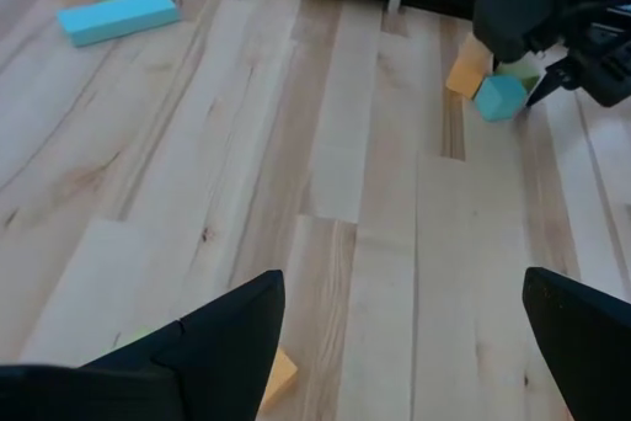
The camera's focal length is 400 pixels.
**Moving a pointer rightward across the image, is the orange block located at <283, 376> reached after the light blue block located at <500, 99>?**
no

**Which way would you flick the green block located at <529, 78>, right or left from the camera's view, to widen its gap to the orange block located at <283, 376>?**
right

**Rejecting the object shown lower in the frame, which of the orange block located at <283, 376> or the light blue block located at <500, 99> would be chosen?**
the light blue block

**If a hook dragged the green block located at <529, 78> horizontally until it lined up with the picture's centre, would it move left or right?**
left

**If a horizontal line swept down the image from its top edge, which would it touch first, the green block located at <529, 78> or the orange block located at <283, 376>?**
the green block

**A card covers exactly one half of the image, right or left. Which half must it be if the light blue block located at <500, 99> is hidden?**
right

